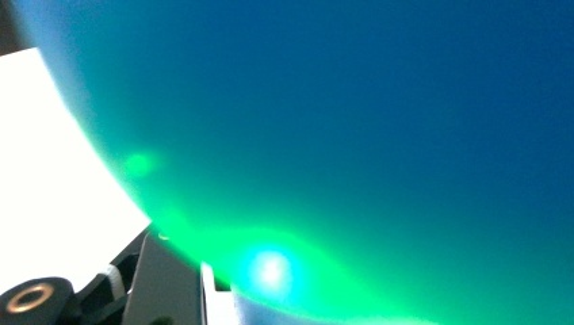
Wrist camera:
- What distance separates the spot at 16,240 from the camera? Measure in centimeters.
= 18.3
